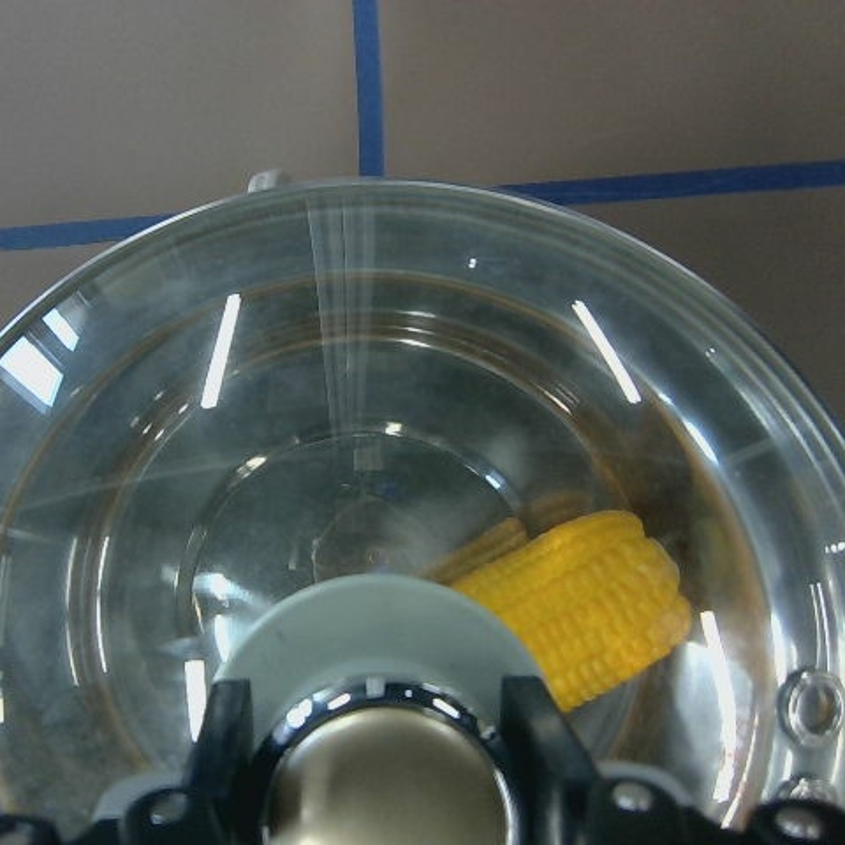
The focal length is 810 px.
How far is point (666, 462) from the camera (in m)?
0.237
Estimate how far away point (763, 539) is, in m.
0.214
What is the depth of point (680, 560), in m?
0.234
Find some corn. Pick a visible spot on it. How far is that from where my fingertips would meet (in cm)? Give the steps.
Where the fingertips would meet: pixel (375, 723), depth ≈ 16.0 cm
Corn: pixel (588, 597), depth ≈ 22.9 cm
Ahead = object depth - fingertip depth = 22.9 - 16.0 = 6.9 cm
Right of the fingertips ≈ 6.5 cm
Down from the fingertips ≈ -0.9 cm
Distance = sqrt(ahead^2 + right^2 + down^2) = sqrt(6.9^2 + 6.5^2 + (-0.9)^2) = 9.5 cm
